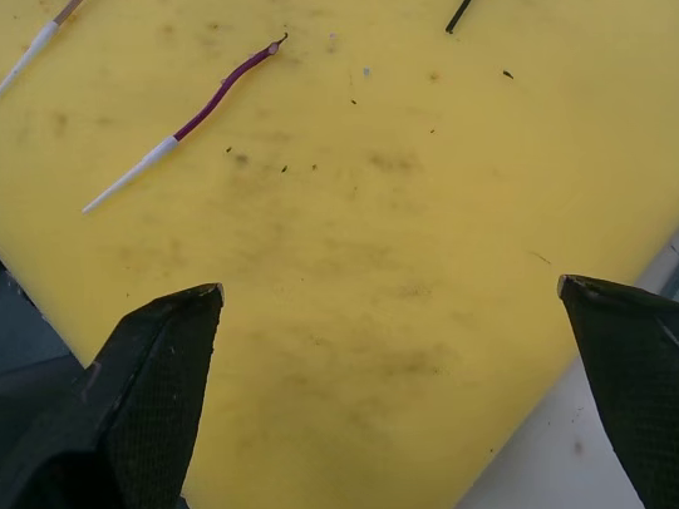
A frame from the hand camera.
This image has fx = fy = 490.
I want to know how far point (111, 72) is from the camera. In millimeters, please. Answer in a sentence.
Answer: The range from the camera to point (111, 72) is 199 mm.
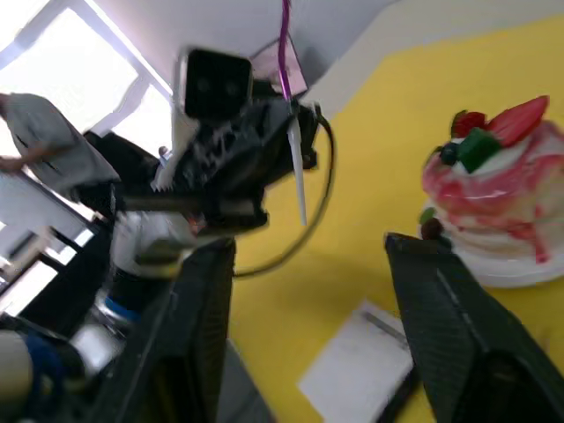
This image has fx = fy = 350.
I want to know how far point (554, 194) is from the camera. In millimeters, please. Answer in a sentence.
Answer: The range from the camera to point (554, 194) is 192 mm.
